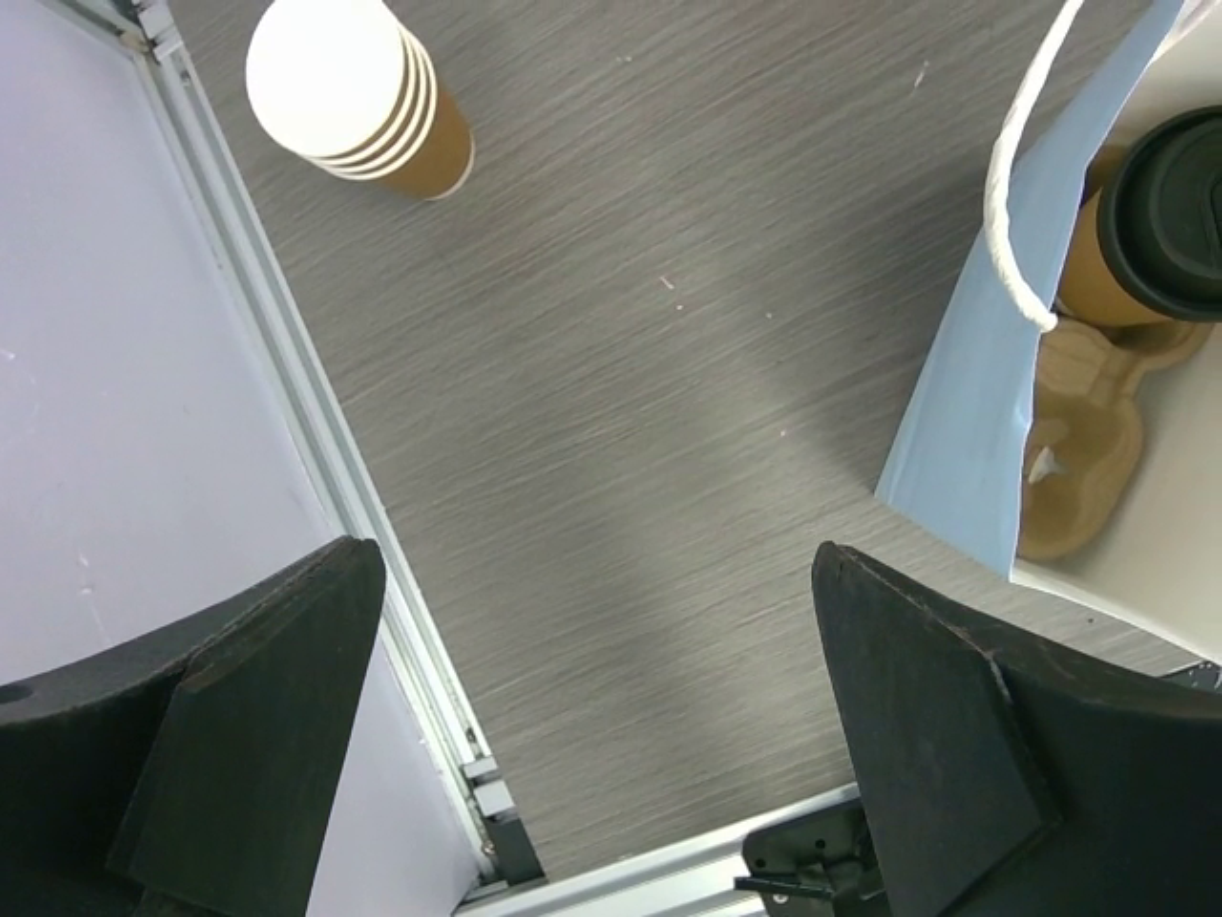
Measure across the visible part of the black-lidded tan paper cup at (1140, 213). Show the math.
Actual span ≈ 7.9 cm
Edges: (1140, 140), (1140, 323)
Span in pixels = 323 − 140 = 183 px
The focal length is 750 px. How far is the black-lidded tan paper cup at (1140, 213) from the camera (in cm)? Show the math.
Distance from the camera = focal length × actual span ÷ span in pixels = 750 × 7.9 ÷ 183 = 32.4 cm
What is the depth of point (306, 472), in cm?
57.0
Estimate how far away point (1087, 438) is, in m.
0.40
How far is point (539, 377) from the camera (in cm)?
49.6
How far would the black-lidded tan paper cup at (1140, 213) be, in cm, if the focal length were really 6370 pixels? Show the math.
Distance from the camera = focal length × actual span ÷ span in pixels = 6370 × 7.9 ÷ 183 = 275.0 cm
